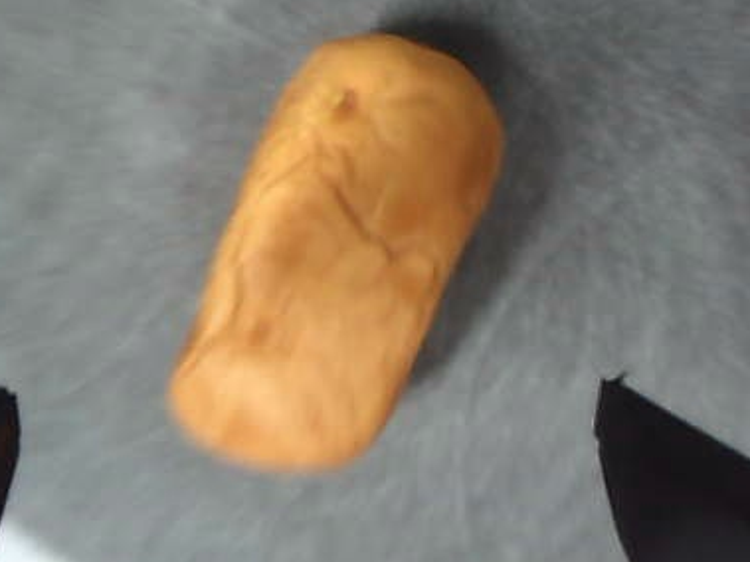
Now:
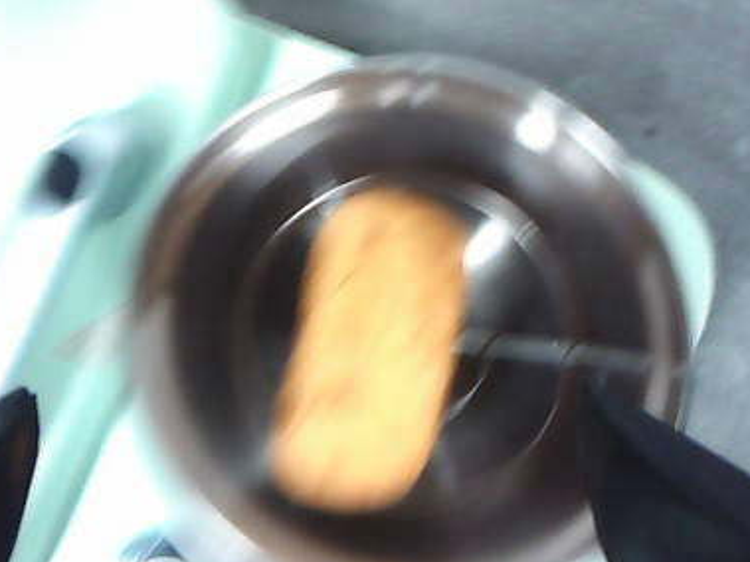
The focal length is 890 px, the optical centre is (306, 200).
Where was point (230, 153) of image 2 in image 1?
out of view
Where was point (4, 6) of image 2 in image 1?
out of view
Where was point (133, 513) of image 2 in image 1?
out of view
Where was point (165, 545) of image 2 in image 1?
out of view
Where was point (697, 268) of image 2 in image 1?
out of view
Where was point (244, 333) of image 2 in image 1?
out of view
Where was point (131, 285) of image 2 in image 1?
out of view
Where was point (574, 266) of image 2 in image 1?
out of view
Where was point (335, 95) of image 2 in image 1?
out of view
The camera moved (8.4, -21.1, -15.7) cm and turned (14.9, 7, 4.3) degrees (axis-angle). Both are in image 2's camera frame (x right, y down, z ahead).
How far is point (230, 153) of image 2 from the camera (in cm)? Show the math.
Same point in image 1: out of view, so can't triangulate
Estimated depth ~ 23.8 cm
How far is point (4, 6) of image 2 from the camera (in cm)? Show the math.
Same point in image 1: out of view, so can't triangulate
Estimated depth ~ 32.5 cm
